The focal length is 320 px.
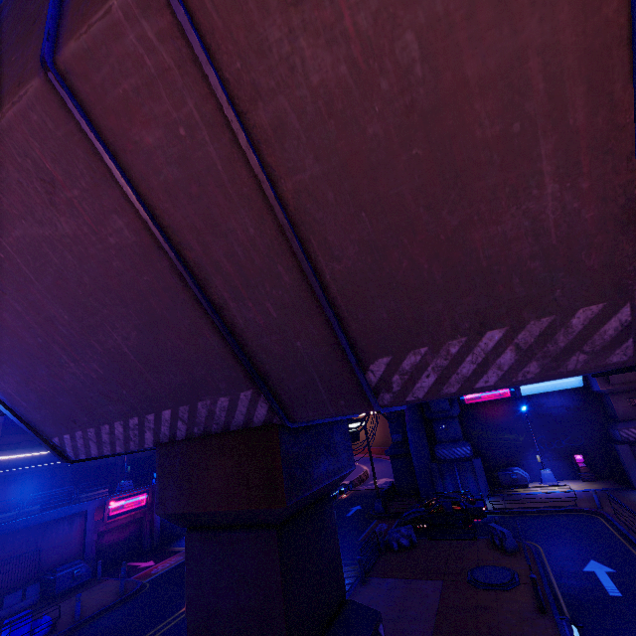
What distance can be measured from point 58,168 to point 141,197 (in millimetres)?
984

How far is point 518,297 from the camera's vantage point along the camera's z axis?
316cm

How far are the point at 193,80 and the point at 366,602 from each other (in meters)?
17.8

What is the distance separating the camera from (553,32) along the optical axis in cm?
218

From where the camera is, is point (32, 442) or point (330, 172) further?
point (32, 442)

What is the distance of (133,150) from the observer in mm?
3203

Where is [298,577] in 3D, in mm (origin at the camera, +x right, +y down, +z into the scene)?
(-312, 4188, 5125)

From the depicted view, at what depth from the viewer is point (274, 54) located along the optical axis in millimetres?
2564

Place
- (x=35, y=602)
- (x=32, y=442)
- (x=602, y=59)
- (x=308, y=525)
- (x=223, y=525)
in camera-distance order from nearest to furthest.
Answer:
1. (x=602, y=59)
2. (x=223, y=525)
3. (x=308, y=525)
4. (x=35, y=602)
5. (x=32, y=442)

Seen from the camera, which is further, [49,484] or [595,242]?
[49,484]

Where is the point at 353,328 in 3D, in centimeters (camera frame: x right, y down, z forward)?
(42, 12, 375)

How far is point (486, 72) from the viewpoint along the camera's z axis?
2357mm

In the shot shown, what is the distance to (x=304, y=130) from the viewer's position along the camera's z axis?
9.18 feet

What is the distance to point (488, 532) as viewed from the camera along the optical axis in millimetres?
18797

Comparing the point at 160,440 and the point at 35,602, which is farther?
the point at 35,602

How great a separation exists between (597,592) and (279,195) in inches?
713

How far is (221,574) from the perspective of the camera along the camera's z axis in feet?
17.1

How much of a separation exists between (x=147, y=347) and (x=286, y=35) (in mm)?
4081

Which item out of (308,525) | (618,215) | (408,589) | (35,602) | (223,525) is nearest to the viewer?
(618,215)

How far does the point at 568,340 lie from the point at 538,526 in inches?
861

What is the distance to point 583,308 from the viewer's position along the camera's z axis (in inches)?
121

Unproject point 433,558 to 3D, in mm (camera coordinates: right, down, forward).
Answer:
(5893, 12267, 16188)

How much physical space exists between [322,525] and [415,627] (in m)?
9.37
